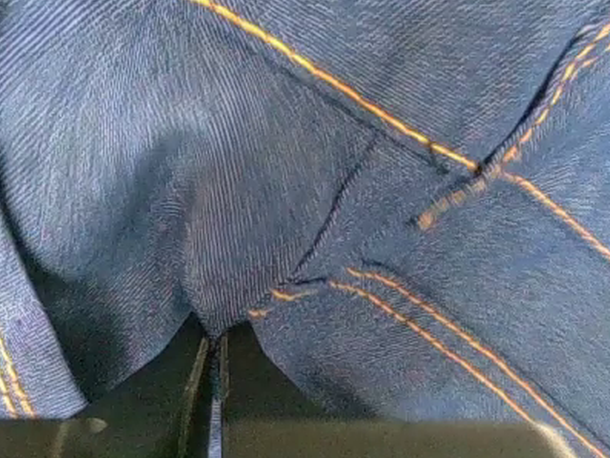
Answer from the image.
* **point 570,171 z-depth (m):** 0.143
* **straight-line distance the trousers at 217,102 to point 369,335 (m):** 0.064
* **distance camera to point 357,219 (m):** 0.136
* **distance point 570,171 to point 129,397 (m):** 0.110
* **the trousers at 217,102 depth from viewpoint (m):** 0.122
